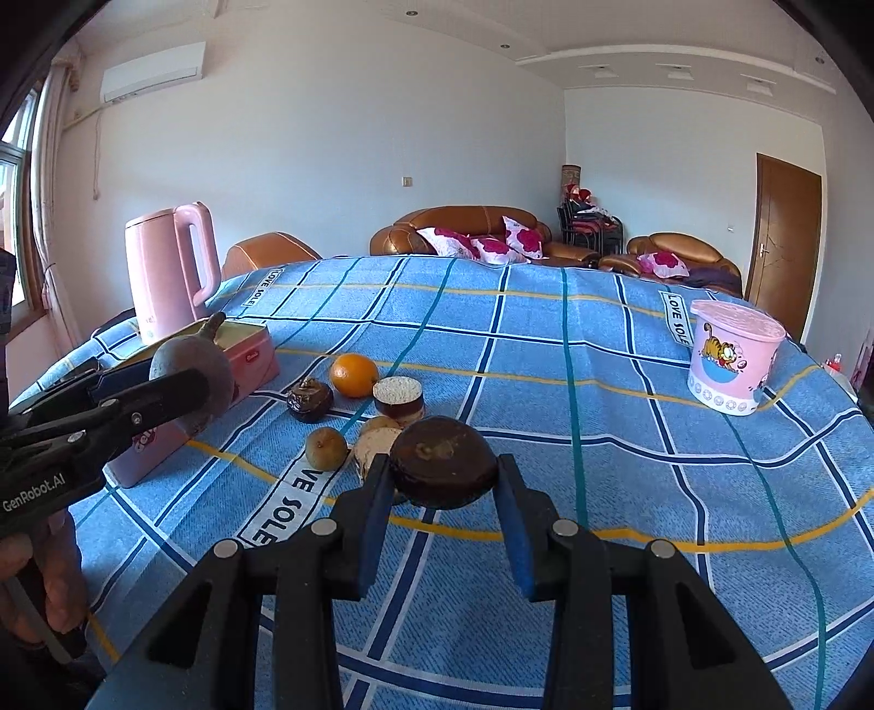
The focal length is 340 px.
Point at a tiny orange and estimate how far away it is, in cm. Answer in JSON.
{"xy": [353, 373], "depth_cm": 25.3}
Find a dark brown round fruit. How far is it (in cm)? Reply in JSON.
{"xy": [444, 464], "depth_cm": 10.9}
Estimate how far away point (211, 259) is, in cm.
40.6
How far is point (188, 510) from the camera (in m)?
0.146
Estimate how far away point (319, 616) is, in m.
0.047
